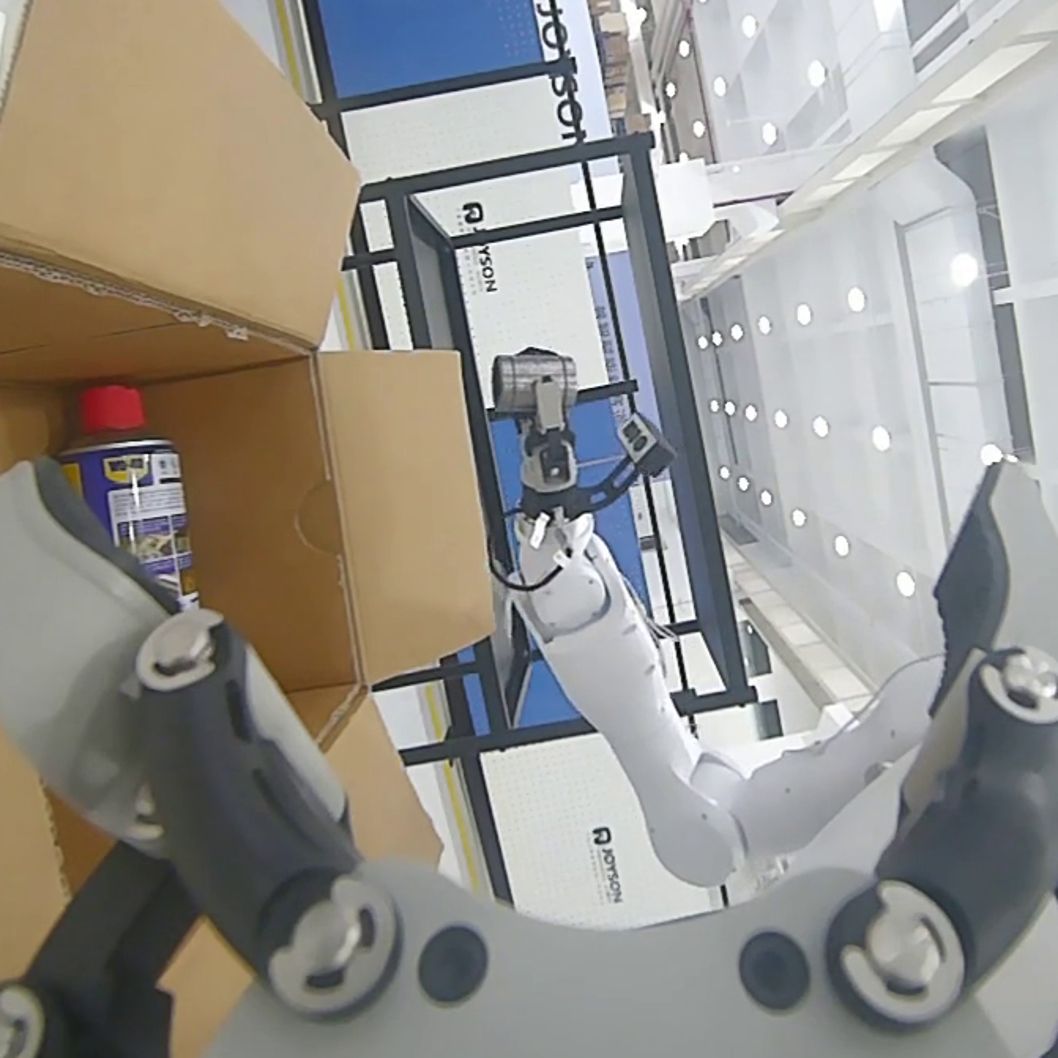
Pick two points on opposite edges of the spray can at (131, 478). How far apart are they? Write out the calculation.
Actual size ≈ 12.5 cm
Opposite edges: (79, 397), (193, 574)
Size in pixels = √((193 - 79)² + (574 - 397)²) = 211 px
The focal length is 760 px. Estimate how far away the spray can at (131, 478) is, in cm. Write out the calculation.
Distance from the camera = focal length · actual size / size in pixels = 760 · 12.5 / 211 = 45.0 cm
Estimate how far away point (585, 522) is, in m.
0.752
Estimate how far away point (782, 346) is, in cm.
644.1
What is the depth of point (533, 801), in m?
3.342
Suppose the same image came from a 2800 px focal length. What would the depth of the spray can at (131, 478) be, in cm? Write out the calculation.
Distance from the camera = focal length · actual size / size in pixels = 2800 · 12.5 / 211 = 165.9 cm
